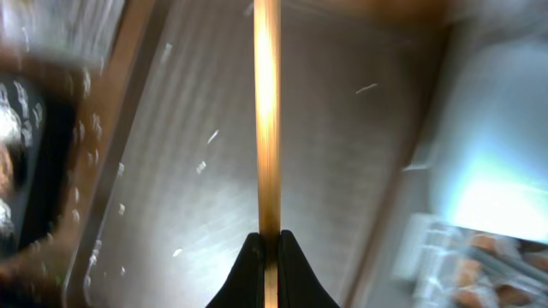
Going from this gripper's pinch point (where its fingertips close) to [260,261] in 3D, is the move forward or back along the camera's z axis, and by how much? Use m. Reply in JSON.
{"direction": "back", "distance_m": 0.017}

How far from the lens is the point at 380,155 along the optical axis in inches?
10.89

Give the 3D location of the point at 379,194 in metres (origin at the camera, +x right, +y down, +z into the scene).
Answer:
(0.108, 0.042, 0.277)

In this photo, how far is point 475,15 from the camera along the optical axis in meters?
0.247

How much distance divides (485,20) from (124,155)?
14.35 inches

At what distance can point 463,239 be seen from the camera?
0.264 metres

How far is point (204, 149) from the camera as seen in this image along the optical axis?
0.293 metres

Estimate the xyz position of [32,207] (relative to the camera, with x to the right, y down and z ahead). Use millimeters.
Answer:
(-250, 58, 289)

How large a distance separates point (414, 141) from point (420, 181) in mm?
44

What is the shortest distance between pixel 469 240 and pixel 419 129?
116mm

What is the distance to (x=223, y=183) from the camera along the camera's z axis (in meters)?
0.291

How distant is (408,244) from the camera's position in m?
0.266

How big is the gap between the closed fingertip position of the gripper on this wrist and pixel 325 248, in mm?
206

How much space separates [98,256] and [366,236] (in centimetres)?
28.9

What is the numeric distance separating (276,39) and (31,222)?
349 mm

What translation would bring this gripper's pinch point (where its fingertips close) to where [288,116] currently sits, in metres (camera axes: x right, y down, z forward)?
(0.017, -0.071, 0.190)

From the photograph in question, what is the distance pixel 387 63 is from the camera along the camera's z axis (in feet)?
0.903

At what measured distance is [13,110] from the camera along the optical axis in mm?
311

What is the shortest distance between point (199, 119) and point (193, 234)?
0.402 ft

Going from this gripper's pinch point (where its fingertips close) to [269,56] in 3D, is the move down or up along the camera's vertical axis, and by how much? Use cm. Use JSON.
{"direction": "up", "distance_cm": 6.3}

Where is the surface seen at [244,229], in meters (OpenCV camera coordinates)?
(-0.028, 0.081, 0.290)

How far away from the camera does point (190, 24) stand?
292mm

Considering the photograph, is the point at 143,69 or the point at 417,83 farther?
the point at 143,69

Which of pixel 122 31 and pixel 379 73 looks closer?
pixel 379 73

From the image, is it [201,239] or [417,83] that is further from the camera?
[201,239]
